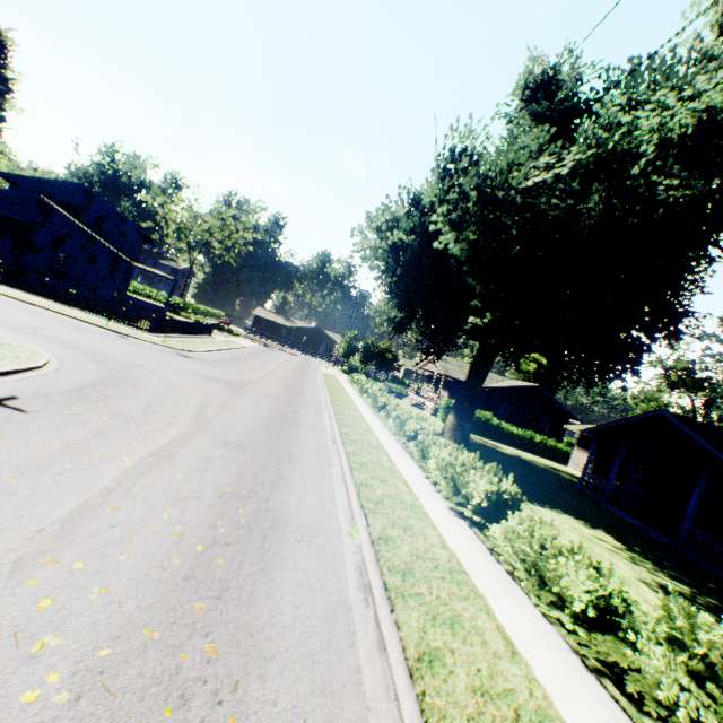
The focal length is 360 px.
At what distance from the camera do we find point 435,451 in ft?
45.8

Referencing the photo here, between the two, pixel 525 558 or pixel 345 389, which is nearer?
pixel 525 558

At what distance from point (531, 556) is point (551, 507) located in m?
9.44

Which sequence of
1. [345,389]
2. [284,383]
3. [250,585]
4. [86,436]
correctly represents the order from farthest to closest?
[345,389] → [284,383] → [86,436] → [250,585]

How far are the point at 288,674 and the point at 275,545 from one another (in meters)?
2.21

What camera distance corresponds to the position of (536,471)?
23953 mm

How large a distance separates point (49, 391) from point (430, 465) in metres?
11.2

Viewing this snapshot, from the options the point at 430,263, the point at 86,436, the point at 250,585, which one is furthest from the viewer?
the point at 430,263

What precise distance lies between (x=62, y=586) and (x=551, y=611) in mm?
7224

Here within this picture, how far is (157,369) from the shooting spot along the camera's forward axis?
14.8 metres

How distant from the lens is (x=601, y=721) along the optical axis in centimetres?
438

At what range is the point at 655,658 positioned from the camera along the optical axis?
515 centimetres

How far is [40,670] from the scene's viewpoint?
9.66 feet

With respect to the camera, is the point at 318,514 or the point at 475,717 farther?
the point at 318,514

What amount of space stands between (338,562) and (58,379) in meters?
9.12

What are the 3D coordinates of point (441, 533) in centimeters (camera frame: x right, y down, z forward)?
(181, 392, 823)

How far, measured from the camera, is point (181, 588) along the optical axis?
14.0 ft

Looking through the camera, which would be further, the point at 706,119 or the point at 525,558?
the point at 706,119

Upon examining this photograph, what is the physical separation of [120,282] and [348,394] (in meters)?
29.0

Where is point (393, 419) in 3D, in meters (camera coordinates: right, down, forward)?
(1.62, 2.92, 18.17)

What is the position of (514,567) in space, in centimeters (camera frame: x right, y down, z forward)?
(315, 424, 744)

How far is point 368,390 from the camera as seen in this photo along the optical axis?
1196 inches

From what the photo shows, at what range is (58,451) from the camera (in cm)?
623
